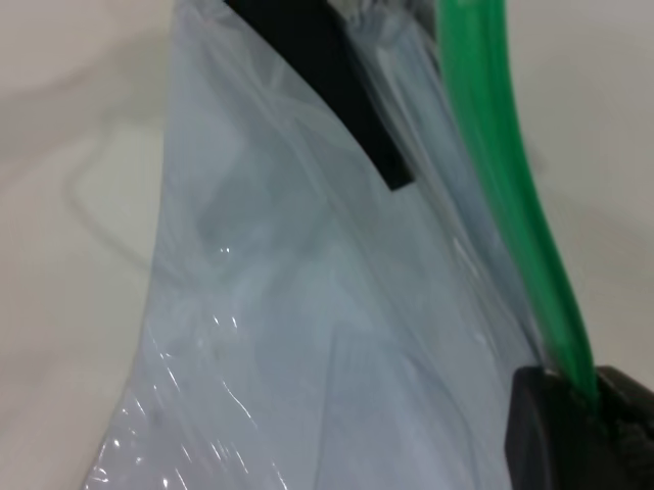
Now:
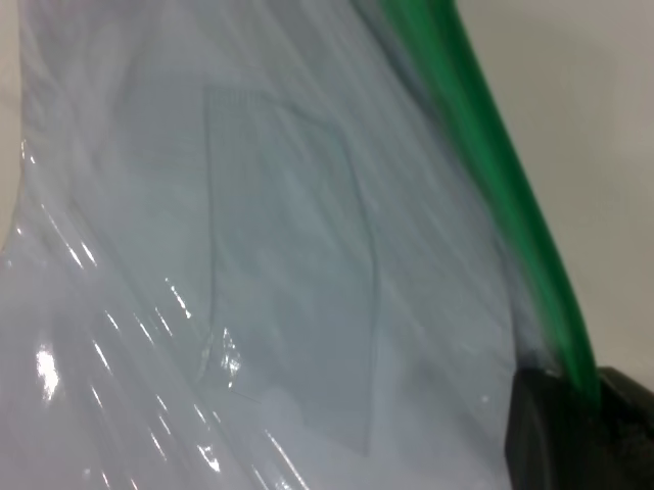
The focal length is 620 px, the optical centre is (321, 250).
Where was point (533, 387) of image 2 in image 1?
on the gripper
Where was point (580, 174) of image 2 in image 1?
out of view
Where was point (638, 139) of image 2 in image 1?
out of view
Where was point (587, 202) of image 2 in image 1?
out of view
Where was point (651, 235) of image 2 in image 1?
out of view
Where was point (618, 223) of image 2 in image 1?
out of view
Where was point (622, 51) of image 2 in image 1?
out of view
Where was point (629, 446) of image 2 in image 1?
on the gripper
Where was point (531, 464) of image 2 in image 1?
on the gripper
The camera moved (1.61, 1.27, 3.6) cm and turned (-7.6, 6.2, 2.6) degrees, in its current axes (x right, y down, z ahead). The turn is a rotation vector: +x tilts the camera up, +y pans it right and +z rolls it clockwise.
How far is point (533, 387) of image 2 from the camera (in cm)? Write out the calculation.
In image 1: it moves with the camera, so can't triangulate
Depth by eye ≈ 12.2 cm
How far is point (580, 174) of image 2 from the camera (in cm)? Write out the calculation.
In image 1: out of view, so can't triangulate
Depth by eye ≈ 23.3 cm
